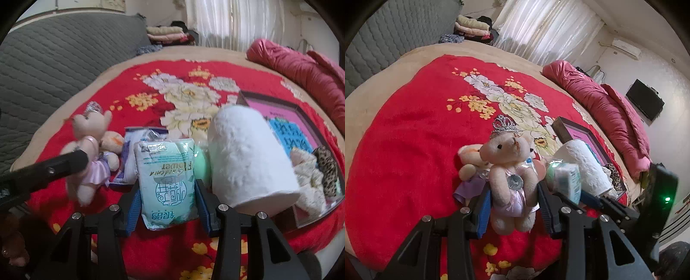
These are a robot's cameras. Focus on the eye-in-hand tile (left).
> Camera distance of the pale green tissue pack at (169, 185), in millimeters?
Roughly 100 mm.
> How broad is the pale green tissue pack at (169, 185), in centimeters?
Roughly 4.3 cm.
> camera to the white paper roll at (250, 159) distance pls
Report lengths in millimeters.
Roughly 93 mm.
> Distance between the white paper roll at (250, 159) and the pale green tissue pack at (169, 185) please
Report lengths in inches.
Roughly 2.7 in.
